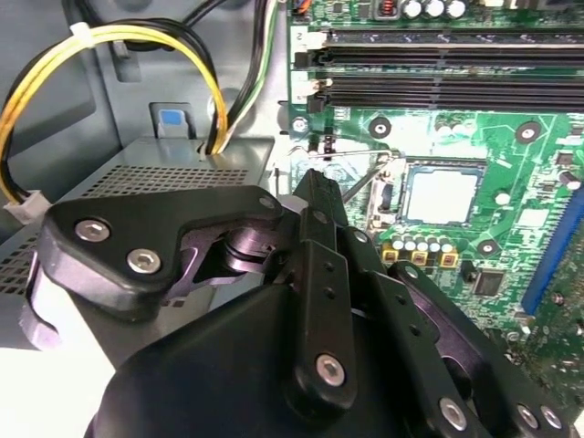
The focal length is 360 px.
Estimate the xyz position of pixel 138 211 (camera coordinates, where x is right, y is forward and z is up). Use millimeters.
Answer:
(-35, 83, 1)

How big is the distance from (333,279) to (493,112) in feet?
0.48

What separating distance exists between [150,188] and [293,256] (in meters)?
0.10

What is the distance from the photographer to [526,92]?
17.1 centimetres

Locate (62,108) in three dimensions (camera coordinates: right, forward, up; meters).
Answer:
(-0.112, 0.175, 0.053)

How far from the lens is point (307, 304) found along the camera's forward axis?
0.08m

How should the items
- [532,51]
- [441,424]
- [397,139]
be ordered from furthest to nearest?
[397,139] → [532,51] → [441,424]

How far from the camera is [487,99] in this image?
0.571ft

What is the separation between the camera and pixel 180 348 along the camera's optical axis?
6.2 centimetres

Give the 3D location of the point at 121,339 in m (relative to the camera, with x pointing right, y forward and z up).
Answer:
(-0.031, 0.066, -0.022)

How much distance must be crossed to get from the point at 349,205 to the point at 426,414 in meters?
0.17

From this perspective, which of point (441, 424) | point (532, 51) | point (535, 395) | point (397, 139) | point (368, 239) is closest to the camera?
point (441, 424)

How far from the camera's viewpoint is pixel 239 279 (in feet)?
0.36

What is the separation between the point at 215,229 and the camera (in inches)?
3.79

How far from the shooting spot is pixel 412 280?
0.12 meters

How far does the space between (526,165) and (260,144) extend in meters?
0.15

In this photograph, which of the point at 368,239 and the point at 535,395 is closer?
the point at 535,395

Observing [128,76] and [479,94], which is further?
[128,76]

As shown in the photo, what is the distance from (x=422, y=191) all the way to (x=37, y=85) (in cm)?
18.3

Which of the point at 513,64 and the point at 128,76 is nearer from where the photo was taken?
the point at 513,64

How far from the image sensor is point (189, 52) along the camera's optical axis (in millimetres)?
137

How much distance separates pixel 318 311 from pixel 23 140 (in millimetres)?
152

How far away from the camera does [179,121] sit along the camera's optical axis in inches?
8.40
